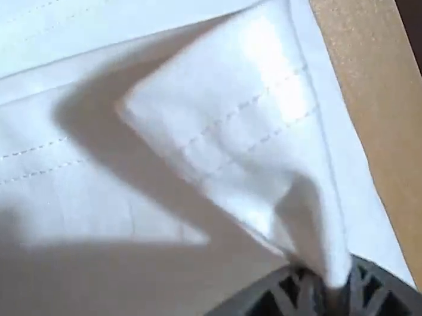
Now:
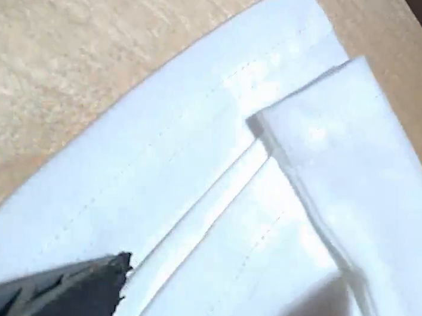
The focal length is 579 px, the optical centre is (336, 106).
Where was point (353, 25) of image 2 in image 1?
out of view
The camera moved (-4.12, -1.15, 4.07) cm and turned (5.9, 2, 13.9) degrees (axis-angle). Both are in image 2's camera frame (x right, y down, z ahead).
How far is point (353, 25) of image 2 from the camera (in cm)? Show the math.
Match in image 1: out of view, so can't triangulate
Depth by eye ~ 22.4 cm
